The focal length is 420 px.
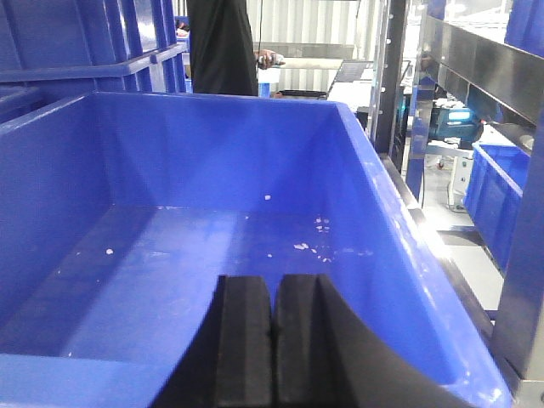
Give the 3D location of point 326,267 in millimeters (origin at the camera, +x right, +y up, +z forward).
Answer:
(63, -91, 498)

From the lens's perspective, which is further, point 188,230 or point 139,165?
point 139,165

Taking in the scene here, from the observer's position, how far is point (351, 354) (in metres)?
0.081

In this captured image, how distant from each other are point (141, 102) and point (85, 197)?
14.5cm

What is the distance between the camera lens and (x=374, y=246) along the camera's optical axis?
0.930 ft

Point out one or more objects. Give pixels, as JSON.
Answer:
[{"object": "standing person", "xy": [223, 47]}]

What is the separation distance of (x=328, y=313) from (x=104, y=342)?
34.6 centimetres

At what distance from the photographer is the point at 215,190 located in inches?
24.11

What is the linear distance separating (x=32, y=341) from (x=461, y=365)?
36.7 cm

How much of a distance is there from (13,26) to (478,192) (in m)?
0.977

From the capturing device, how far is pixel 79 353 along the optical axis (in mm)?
367

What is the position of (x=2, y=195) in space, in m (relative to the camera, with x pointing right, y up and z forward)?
(-0.246, -0.005, 0.386)

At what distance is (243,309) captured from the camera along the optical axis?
0.096 metres

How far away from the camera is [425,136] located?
3.121ft

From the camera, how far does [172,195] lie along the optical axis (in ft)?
2.027

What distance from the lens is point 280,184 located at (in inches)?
23.82

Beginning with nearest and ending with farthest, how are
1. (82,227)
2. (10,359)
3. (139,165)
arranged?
(10,359) < (82,227) < (139,165)

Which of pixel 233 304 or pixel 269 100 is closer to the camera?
pixel 233 304
